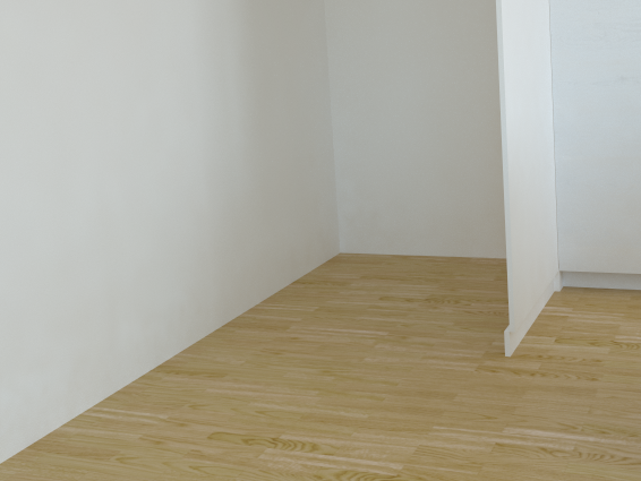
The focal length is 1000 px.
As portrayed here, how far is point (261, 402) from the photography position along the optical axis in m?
3.64

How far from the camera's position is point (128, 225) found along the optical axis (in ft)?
12.7

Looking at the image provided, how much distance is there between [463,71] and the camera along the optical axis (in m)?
5.36

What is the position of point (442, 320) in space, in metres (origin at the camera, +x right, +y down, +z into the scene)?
(0.53, 0.35, 4.46)

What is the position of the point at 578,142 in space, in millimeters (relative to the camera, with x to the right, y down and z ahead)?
(1181, -454, 4611)

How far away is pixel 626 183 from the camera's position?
180 inches

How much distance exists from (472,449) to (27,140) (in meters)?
1.74

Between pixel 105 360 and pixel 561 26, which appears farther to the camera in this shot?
pixel 561 26

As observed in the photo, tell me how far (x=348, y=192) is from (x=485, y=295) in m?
1.27

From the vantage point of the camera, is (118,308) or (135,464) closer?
(135,464)

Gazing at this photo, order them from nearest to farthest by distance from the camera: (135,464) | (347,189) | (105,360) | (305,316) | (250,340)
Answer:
(135,464), (105,360), (250,340), (305,316), (347,189)

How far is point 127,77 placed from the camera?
3.82 meters

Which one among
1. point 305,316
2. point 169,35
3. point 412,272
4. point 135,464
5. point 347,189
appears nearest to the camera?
point 135,464

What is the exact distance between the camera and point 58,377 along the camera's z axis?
3505 mm

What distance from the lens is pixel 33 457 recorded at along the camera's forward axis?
328cm

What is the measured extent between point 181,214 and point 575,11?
6.51 ft

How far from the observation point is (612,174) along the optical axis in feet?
15.1

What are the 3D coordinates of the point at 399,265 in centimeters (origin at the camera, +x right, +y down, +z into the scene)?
(43, 13, 550)

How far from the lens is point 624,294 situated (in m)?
4.68

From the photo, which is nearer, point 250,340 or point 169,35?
point 169,35

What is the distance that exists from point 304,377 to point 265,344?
460mm

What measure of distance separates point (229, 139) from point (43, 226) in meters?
1.37

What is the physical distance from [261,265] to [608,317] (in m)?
1.64
